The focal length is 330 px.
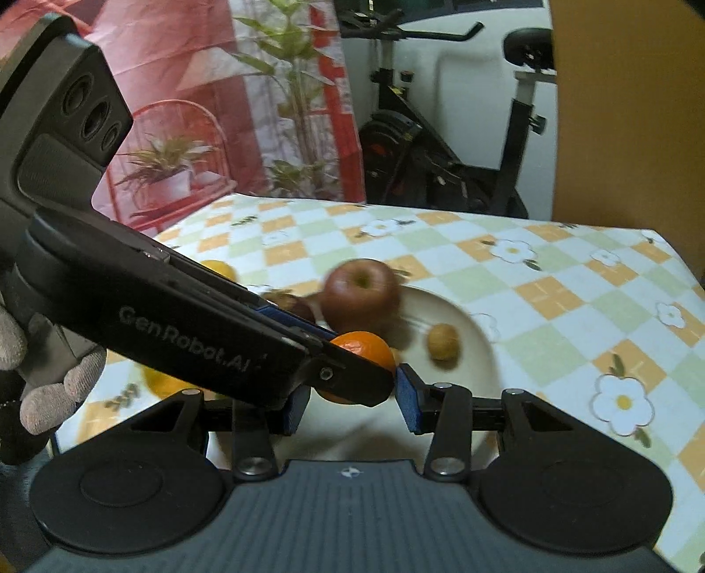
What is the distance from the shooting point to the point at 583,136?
36.9 centimetres

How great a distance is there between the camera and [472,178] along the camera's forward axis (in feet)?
3.079

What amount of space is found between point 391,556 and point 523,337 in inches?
9.50

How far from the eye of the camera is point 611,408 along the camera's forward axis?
16.2 cm

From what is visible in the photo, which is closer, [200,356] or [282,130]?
[200,356]

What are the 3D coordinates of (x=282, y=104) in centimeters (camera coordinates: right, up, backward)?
(-22.9, 62.9, -97.1)

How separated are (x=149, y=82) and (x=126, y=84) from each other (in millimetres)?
73

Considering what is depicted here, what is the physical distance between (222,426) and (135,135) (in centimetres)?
102.6

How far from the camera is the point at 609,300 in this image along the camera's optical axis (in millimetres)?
244

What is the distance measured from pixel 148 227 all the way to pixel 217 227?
0.537 meters

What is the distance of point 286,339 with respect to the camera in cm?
8.4

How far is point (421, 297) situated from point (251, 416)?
0.656 ft

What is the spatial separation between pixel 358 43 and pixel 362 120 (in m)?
0.429

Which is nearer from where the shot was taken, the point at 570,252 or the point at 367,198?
the point at 570,252

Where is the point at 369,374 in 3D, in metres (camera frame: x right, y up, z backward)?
(0.007, -0.030, -0.113)

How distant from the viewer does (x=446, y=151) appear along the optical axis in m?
0.983

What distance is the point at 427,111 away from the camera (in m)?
1.288

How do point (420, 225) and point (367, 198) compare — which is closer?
point (420, 225)

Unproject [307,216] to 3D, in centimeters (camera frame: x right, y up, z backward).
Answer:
(-6.8, 11.7, -51.0)

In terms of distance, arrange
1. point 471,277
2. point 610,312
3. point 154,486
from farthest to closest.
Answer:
1. point 471,277
2. point 610,312
3. point 154,486

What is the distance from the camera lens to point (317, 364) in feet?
0.317

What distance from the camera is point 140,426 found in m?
0.064

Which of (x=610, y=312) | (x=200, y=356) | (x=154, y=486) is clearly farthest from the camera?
(x=610, y=312)
